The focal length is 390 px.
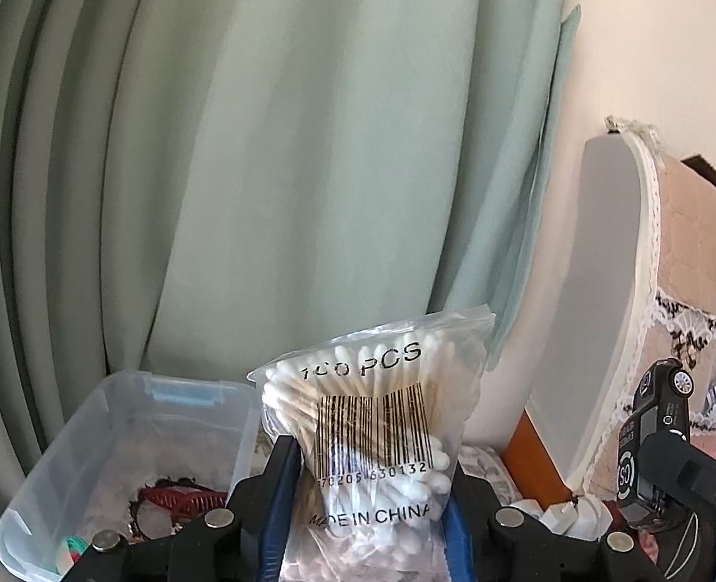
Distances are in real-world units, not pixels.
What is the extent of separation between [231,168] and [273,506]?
0.378 meters

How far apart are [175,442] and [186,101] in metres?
0.491

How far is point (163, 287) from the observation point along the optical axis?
0.438 meters

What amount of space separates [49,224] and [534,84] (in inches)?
23.62

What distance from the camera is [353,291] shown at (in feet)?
1.613

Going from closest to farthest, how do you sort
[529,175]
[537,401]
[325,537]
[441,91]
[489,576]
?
1. [489,576]
2. [325,537]
3. [441,91]
4. [529,175]
5. [537,401]

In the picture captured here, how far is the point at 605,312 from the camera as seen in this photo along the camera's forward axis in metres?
0.415

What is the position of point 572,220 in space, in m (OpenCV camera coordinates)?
(0.320, -0.117, 0.506)

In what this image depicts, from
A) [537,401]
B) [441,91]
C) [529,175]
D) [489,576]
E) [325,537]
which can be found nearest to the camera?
[489,576]

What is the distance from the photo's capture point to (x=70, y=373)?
41.1cm

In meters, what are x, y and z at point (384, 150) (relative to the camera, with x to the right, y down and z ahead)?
(0.030, -0.165, 0.426)

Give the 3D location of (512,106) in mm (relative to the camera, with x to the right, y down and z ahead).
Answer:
(186, -234, 406)

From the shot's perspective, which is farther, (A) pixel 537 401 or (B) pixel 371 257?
(A) pixel 537 401

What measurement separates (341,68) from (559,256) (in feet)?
1.321

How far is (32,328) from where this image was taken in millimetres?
323

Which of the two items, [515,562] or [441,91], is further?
[441,91]

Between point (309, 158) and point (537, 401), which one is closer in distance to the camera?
point (309, 158)

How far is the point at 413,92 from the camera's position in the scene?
1.305 ft

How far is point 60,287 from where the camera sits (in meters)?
0.377

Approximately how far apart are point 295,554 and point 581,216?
0.563m

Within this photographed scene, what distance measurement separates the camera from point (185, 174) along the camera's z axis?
0.426m

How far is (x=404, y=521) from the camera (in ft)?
0.253

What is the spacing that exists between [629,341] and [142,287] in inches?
24.30
